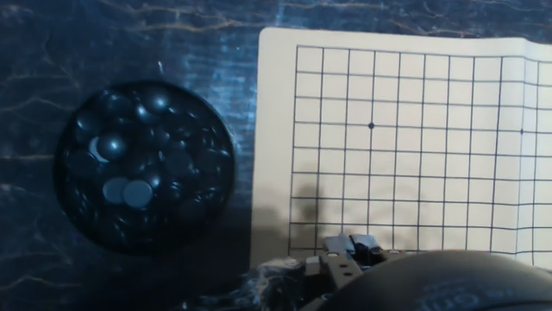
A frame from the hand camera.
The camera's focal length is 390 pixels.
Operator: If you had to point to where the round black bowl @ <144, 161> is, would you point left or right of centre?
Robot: left
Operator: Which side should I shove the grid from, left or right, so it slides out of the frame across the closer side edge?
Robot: left
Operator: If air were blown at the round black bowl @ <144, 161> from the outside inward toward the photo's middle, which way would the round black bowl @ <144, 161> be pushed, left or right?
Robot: right
